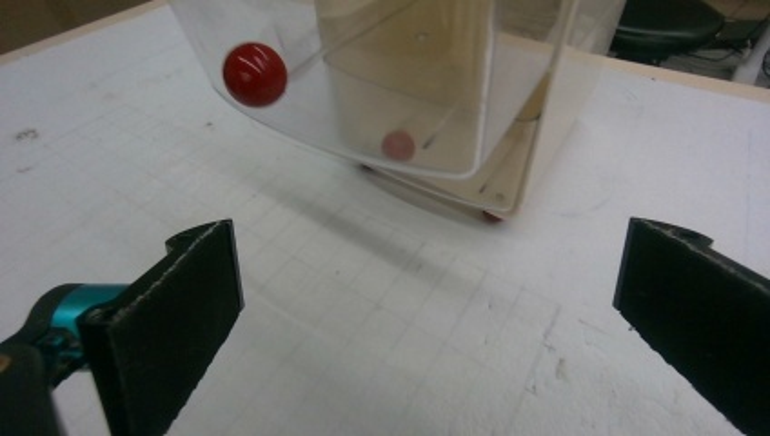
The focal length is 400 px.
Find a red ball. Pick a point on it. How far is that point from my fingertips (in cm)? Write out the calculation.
Where the fingertips would meet: pixel (415, 240), depth ≈ 11.2 cm
Red ball: pixel (255, 75), depth ≈ 10.4 cm
Forward = object depth − fingertip depth = 10.4 − 11.2 = -0.8 cm
Right of the fingertips ≈ -4.3 cm
Down from the fingertips ≈ -4.4 cm
Total distance = √(forward² + right² + down²) = √((-0.8)² + (-4.3)² + (-4.4)²) = 6.2 cm
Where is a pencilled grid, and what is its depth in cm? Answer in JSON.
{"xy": [384, 344], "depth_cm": 18.6}
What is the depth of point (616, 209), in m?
0.24
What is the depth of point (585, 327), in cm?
18.6
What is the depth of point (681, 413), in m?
0.16
